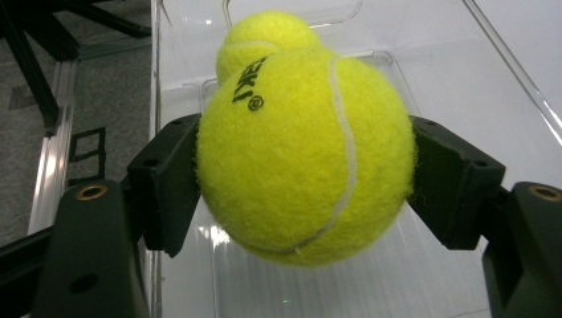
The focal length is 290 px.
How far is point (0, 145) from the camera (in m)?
1.010
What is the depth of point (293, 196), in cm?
7.5
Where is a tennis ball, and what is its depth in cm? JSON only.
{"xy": [306, 151], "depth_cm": 7.3}
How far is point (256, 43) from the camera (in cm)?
15.6
